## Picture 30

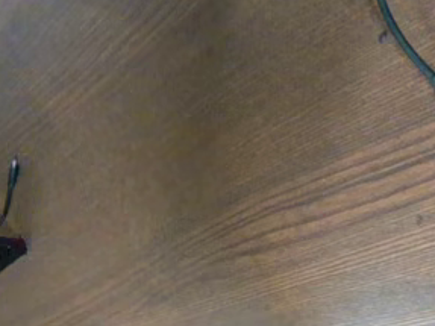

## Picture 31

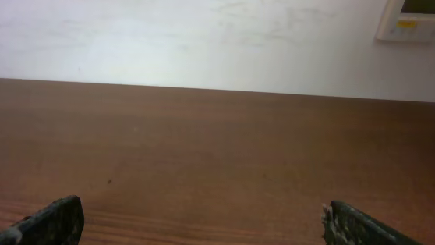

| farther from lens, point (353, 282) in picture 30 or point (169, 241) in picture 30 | point (169, 241) in picture 30 |
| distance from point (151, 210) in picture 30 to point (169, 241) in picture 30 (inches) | 1.1 |
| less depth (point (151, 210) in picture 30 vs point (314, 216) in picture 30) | point (314, 216) in picture 30 |
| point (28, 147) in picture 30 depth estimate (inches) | 19.3 |
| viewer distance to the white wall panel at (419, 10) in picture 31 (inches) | 20.5 |
